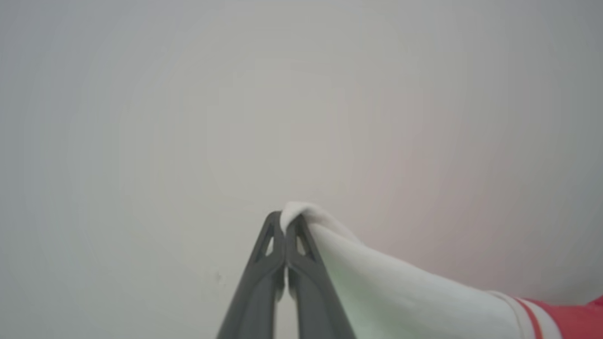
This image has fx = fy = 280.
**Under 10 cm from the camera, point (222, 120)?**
no

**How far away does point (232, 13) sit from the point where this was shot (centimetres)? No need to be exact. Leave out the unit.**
33

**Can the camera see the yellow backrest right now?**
no

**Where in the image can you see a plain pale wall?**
(157, 92)

